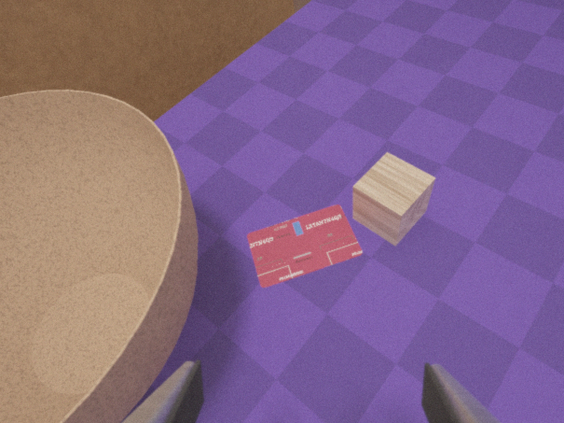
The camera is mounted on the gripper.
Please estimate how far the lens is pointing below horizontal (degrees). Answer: 54
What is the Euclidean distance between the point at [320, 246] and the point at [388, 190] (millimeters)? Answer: 72
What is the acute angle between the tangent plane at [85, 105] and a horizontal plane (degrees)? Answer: 87
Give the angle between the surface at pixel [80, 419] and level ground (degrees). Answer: 87
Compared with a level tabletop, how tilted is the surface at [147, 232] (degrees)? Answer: 47
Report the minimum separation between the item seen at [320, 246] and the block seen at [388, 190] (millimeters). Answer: 5
